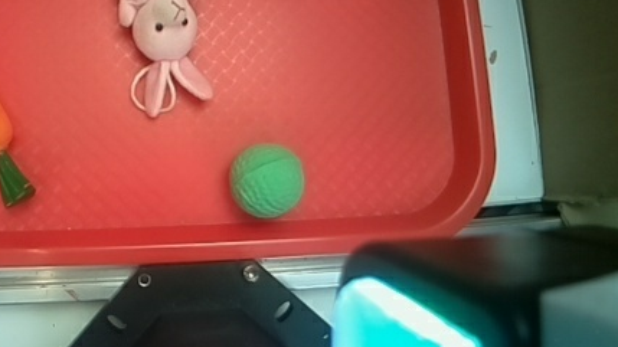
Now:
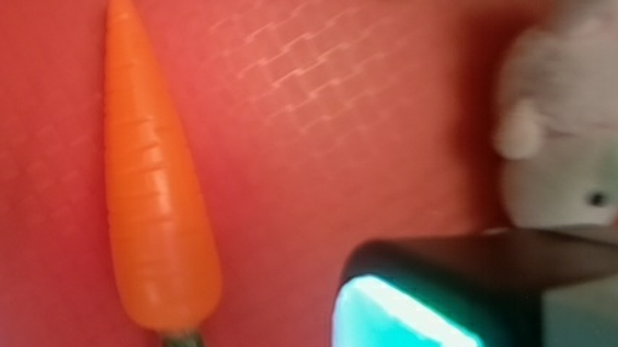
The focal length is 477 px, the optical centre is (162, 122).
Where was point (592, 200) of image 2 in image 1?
[157, 29]
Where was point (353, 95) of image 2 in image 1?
[62, 24]
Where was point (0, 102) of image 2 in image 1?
out of view
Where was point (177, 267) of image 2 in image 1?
out of view
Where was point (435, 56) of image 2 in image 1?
out of view
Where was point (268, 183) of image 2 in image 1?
[32, 80]
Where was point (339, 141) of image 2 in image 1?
[61, 49]
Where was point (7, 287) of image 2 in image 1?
out of view
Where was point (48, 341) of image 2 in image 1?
out of view
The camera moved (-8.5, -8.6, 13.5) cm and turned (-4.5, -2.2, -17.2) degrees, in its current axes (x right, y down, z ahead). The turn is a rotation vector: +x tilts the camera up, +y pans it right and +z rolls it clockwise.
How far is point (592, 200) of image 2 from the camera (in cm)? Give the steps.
In image 1: (157, 29)
Lens distortion: too large to triangulate
Depth ≈ 11.1 cm
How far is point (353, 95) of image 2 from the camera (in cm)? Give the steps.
In image 1: (62, 24)
Lens distortion: small
Without the rotation = (62, 24) rotated by (4.5, 2.2, 17.2) degrees = (118, -38)
Parallax in x = 118 − 353 = -235 px
Pixels from centre = 118 − 162 = -44 px
Depth = (focal length × move right − pixels from centre × move ahead) / parallax = (477 × (-8.5) − (-44) × 13.5) / (-235) = (-4054.5 − (-594)) / (-235) = -3460.5 / (-235) = 14.7 cm
